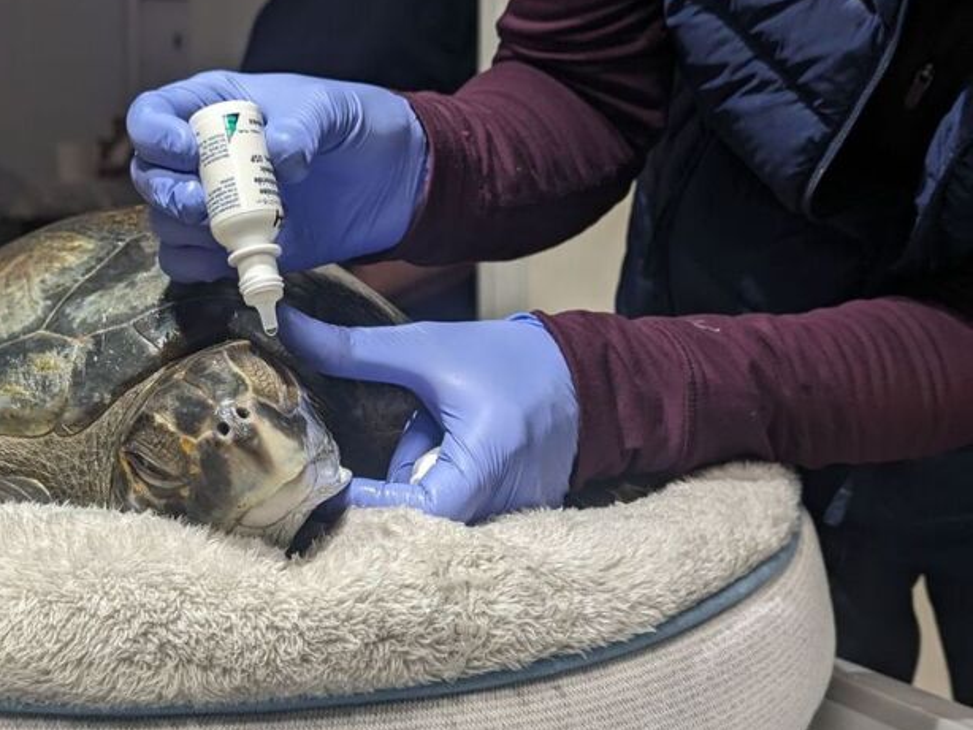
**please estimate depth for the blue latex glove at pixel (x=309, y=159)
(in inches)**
31.6 inches.

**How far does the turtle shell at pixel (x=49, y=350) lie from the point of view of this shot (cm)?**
87.4 centimeters.

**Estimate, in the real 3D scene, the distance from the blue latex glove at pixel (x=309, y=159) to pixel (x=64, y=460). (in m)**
0.192 meters.

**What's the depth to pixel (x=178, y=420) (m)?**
0.774 meters.

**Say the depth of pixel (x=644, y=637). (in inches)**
27.9 inches.

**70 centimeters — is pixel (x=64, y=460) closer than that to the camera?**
No.

